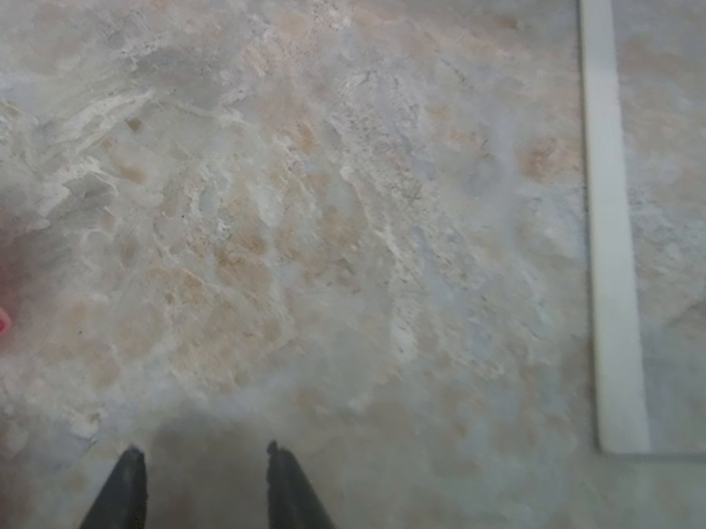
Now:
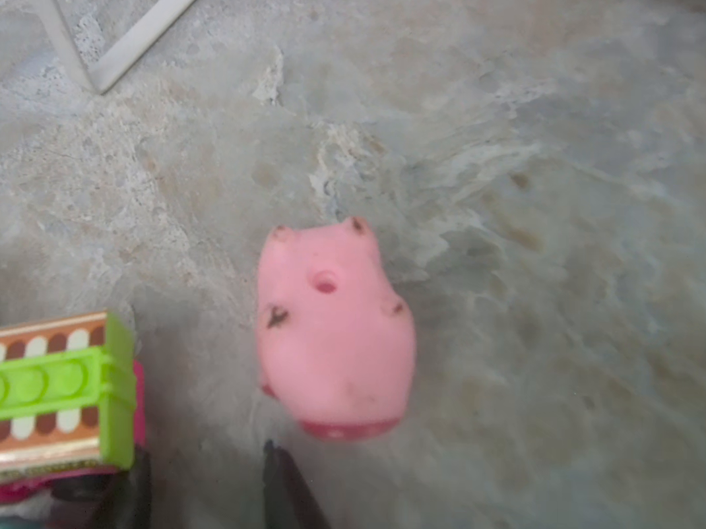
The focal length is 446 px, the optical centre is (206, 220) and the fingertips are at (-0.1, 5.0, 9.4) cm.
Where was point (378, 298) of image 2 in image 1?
out of view
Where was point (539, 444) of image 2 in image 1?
[129, 343]
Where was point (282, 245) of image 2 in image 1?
out of view
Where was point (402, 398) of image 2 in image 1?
out of view
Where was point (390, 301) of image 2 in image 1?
out of view
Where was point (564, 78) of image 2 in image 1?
[177, 30]
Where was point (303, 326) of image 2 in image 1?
out of view
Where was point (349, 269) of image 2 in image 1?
out of view
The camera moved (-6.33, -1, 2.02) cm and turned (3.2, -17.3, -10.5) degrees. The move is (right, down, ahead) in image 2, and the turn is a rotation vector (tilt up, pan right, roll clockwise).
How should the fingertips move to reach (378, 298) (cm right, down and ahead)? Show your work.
Same point in image 1: out of view, so can't triangulate
Depth ≈ 8.7 cm
Right of the camera = (x − centre x) × depth / focal length = (378 − 206) × 8.7 / 446 = 3.4 cm
Down from the camera = (y − centre y) × depth / focal length = (298 − 220) × 8.7 / 446 = 1.5 cm
From the fingertips = (right, down, depth) − fingertips = (3.4, 1.5, 8.7) − (-0.1, 5.0, 9.4) = (3.5, -3.5, -0.7) cm
If I closed now, would that point be between the fingertips? no
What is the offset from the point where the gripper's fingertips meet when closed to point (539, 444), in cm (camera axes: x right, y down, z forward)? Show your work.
Same point in image 1: (129, 343)
Lens distortion: small
With the camera's turn undone = (129, 343) rotated by (-3.2, 17.3, 10.5) degrees = (240, 365)
Parallax in x = 240 − 539 = -299 px
Pixels from centre = 240 − 206 = 34 px
Depth = (focal length × move right − pixels from centre × move ahead) / parallax = (446 × (-6.33) − 34 × 2.02) / (-299) = (-2823.18 − 68.68) / (-299) = -2891.86 / (-299) = 9.7 cm
Right of the camera ≈ 7.3 cm
Down from the camera ≈ 4.6 cm
From the fingertips = (right, down, depth) − fingertips = (7.3, 4.6, 9.7) − (-0.1, 5.0, 9.4) = (7.4, -0.4, 0.3) cm
If I closed now, would that point be between the fingertips? no
